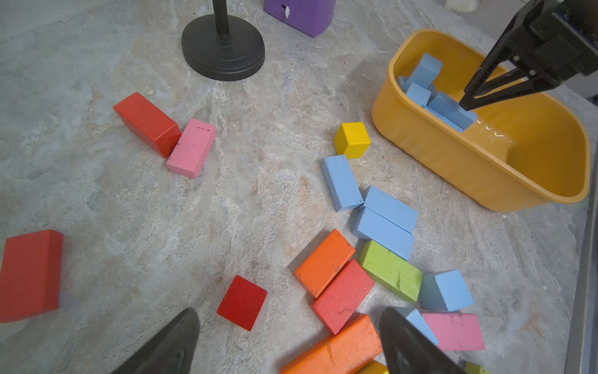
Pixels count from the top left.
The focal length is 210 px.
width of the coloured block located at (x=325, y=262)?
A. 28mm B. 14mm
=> A. 28mm
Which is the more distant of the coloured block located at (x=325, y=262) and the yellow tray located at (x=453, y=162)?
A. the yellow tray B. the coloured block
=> A. the yellow tray
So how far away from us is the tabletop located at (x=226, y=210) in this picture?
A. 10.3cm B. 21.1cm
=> B. 21.1cm
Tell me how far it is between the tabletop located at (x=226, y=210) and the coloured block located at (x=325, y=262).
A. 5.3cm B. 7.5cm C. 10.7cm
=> C. 10.7cm
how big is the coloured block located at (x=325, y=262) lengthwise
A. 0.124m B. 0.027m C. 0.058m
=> C. 0.058m
